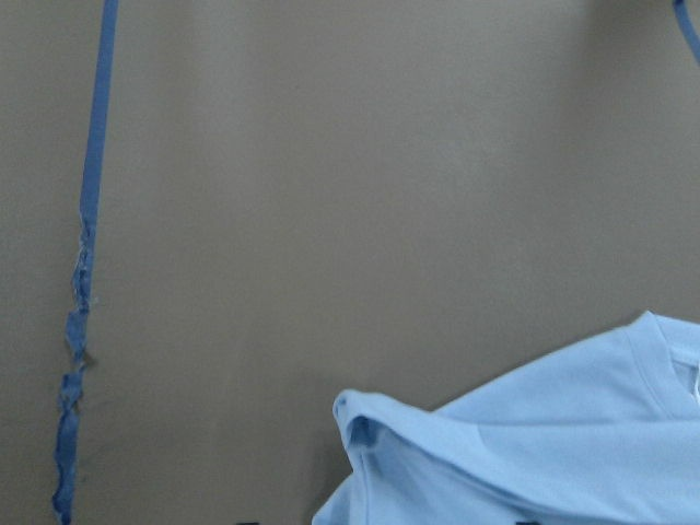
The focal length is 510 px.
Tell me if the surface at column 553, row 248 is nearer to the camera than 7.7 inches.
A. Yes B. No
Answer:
B
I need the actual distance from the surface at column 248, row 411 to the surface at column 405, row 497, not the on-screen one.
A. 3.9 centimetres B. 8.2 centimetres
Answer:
B
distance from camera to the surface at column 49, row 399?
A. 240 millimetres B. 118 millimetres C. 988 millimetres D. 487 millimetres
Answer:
A
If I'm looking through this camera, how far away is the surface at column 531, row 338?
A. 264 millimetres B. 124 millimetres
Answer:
A
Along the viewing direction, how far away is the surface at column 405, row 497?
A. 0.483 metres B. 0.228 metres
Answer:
B
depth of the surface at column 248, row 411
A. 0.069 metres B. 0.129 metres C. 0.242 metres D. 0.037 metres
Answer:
C
